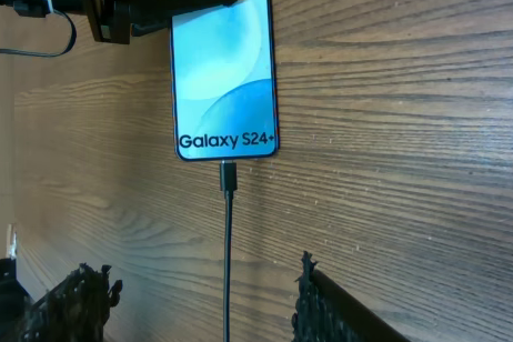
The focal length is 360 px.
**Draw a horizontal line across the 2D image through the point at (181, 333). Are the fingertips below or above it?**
The fingertips appear above the point at (181, 333) in the 2D image.

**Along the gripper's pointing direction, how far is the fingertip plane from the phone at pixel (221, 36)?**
0.20 m more.

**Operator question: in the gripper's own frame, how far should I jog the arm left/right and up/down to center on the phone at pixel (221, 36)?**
Move the gripper 0.01 m right and 0.04 m up.

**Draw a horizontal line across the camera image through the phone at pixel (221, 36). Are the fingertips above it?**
No.

